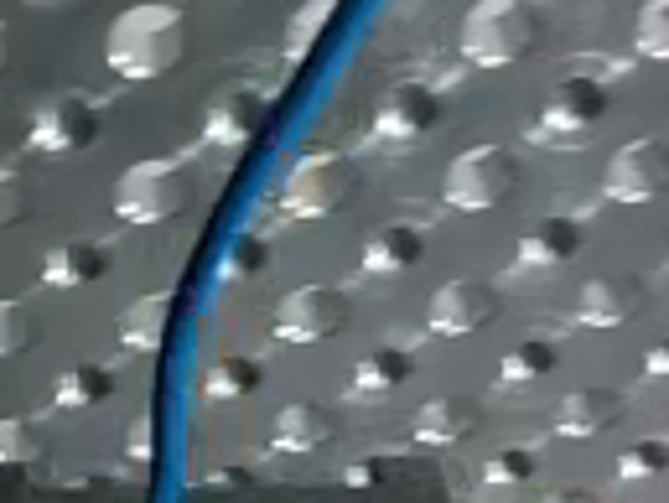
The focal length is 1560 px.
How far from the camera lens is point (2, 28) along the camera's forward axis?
0.169m

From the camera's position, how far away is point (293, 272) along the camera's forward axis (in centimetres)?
19.3

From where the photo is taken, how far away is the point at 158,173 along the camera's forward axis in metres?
0.182

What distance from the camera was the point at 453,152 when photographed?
186mm

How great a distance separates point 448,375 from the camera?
0.206m

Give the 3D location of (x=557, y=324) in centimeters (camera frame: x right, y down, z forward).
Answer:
(2.9, 0.9, 20.3)

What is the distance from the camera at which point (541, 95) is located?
0.183 metres

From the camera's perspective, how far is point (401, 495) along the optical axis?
0.129m

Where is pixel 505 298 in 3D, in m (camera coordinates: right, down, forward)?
(0.022, 0.006, 0.199)

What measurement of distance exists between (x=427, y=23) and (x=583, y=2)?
17mm

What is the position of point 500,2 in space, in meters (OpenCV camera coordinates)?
(0.018, -0.027, 0.176)

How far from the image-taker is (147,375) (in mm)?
199

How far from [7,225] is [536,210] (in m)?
0.064

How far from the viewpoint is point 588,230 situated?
19.5cm

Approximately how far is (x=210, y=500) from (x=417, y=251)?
7.2cm

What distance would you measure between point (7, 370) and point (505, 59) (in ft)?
0.237

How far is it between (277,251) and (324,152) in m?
0.015

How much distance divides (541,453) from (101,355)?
6.3 centimetres
